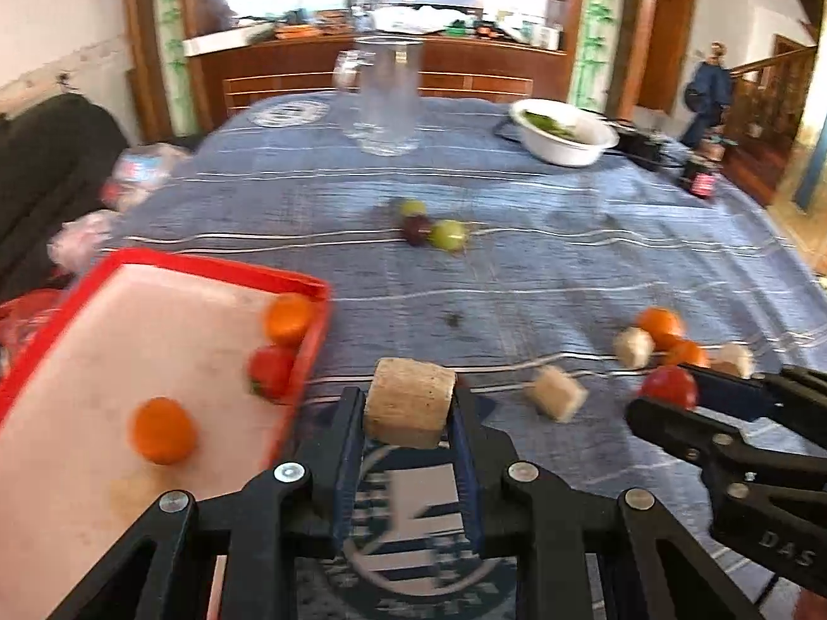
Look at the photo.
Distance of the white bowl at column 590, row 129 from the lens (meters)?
It's 0.487 meters away.
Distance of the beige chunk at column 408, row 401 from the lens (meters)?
It's 0.111 meters away.
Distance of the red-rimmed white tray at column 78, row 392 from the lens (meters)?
It's 0.189 meters away.
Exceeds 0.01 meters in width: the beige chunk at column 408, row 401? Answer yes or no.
Yes.
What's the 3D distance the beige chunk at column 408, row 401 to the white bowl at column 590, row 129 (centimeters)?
Roughly 53.9 centimeters in a straight line.
